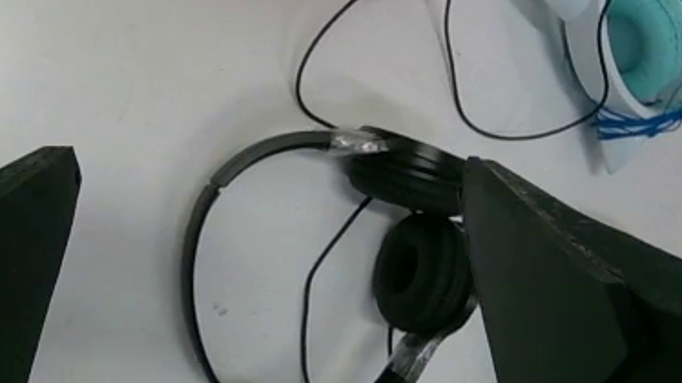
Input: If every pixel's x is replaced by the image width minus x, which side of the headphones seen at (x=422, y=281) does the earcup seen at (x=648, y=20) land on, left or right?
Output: left
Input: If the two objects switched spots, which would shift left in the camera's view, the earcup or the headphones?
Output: the earcup
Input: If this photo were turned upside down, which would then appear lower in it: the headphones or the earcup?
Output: the earcup
